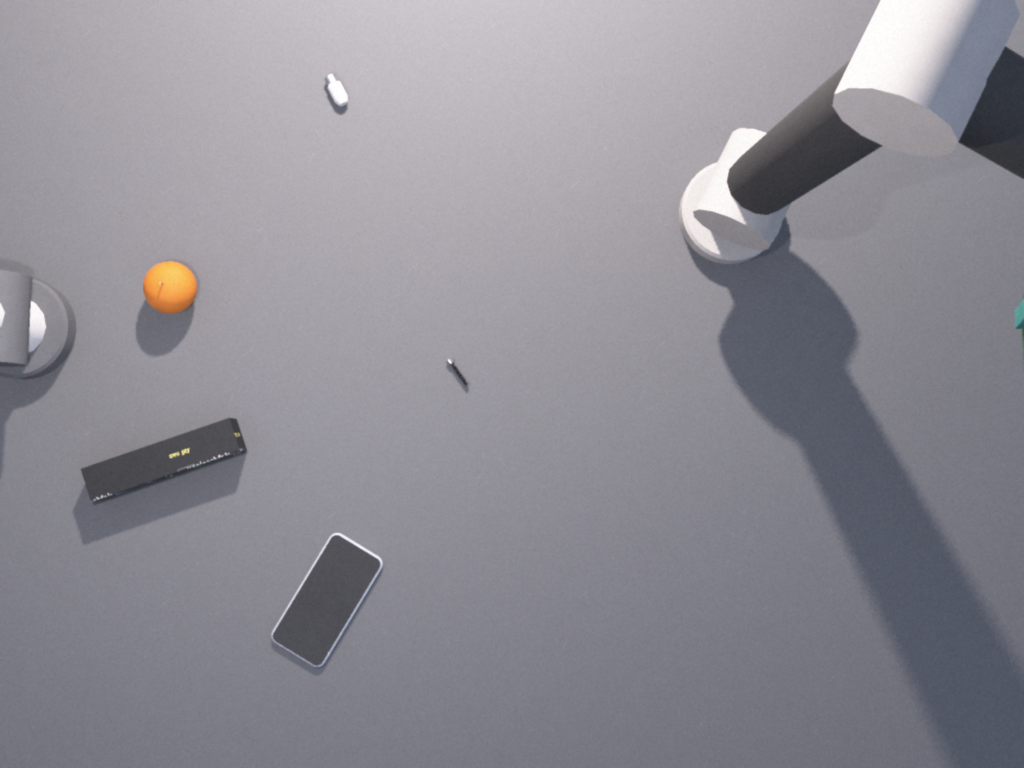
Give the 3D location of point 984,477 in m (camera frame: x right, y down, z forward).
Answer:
(0.612, 0.121, 1.461)

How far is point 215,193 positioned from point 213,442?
1.085 feet

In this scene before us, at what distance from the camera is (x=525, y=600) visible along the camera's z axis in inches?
57.11

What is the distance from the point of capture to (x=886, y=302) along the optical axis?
1.476 metres

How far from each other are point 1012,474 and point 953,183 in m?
0.388

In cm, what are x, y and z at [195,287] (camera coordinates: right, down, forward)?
(-40.5, -12.4, 144.4)

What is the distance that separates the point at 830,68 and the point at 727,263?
0.298 m

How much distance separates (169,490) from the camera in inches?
57.47

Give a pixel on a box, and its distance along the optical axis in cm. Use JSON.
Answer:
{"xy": [163, 459], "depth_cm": 142.3}

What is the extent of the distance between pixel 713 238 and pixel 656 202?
0.094 metres

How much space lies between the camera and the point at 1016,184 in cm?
148.6

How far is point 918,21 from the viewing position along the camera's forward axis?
0.821 meters

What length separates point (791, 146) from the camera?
1073 millimetres

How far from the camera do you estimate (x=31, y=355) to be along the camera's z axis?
4.712ft

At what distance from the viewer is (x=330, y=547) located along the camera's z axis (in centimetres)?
144.7
